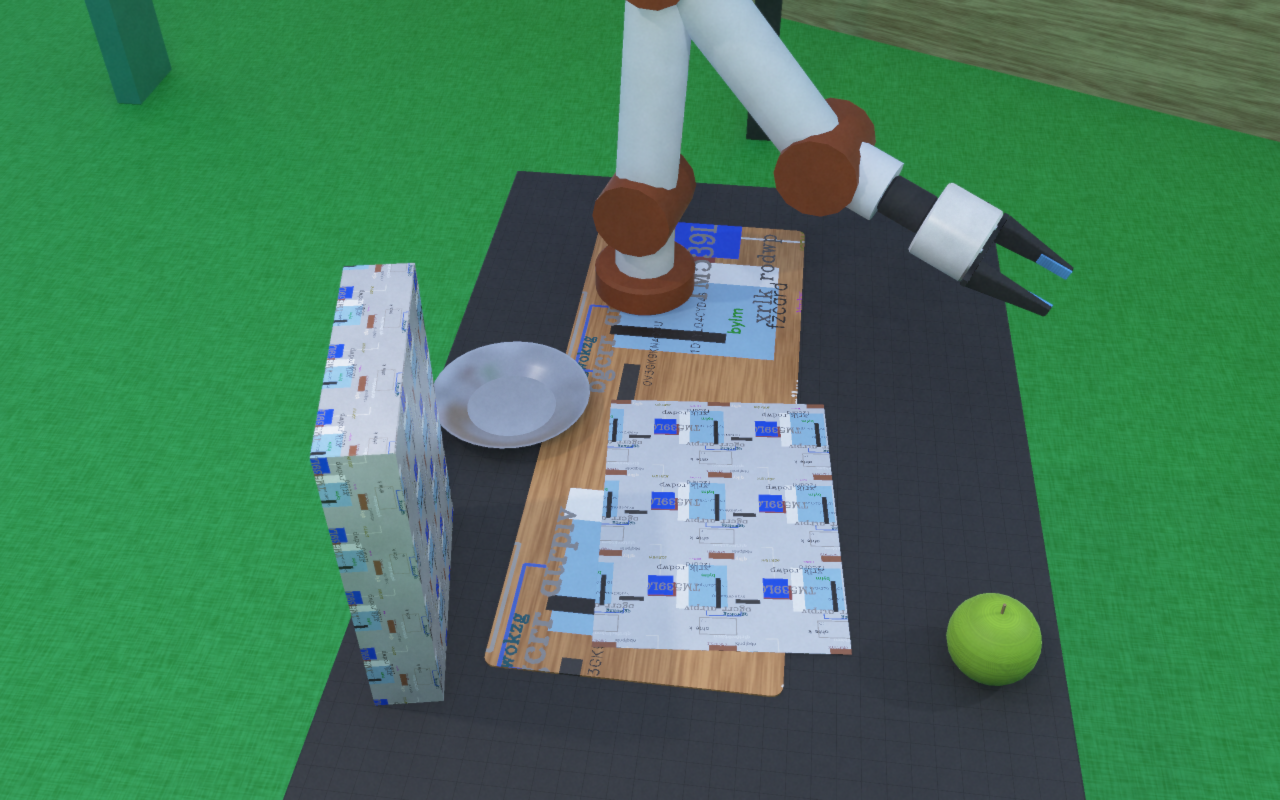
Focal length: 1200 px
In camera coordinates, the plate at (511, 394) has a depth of 47.0 in.
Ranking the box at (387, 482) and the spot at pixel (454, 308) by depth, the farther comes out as the spot at pixel (454, 308).
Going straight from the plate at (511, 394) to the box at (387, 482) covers 16.8 in.
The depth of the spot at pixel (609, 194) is 47.6 in.
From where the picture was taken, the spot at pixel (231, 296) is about 112.4 in away.
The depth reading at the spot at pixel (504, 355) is 48.1 in.
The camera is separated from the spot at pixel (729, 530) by 42.0 in.
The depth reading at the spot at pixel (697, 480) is 43.8 in.
